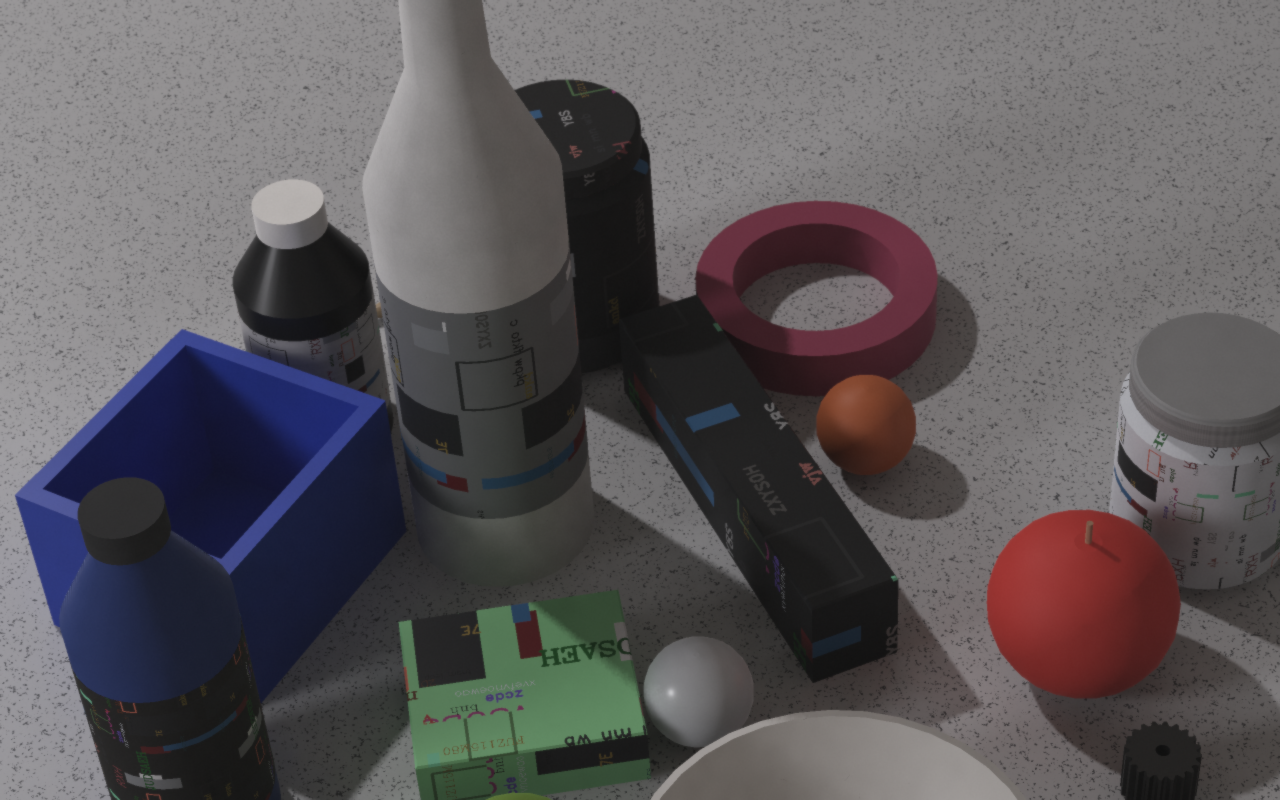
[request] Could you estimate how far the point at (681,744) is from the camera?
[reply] Around 1009 millimeters.
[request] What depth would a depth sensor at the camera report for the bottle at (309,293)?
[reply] Around 1087 millimeters.
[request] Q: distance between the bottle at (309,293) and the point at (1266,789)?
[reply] Around 431 millimeters.
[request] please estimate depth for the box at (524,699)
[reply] Around 1007 millimeters.
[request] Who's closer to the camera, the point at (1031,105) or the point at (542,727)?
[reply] The point at (542,727).
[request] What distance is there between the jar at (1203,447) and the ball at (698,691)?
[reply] Around 218 millimeters.
